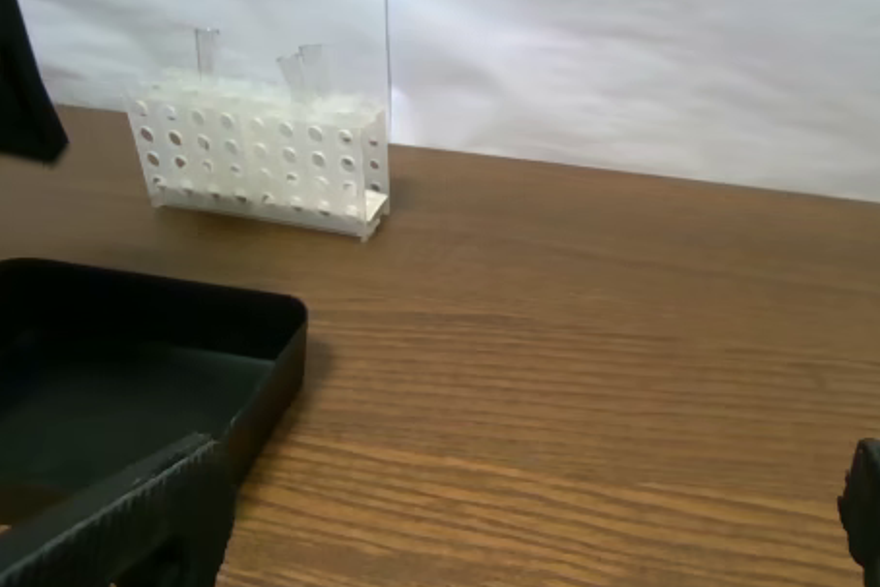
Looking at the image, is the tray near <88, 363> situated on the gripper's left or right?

The answer is left.

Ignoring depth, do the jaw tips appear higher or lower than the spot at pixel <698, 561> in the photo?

In the photo, the jaw tips appear higher than the spot at pixel <698, 561>.

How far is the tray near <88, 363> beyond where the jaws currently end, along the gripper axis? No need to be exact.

About 21 centimeters along the axis.

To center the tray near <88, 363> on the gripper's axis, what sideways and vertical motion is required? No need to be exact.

Go 25 centimeters to the left and 13 centimeters down.

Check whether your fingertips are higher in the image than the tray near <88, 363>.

No.

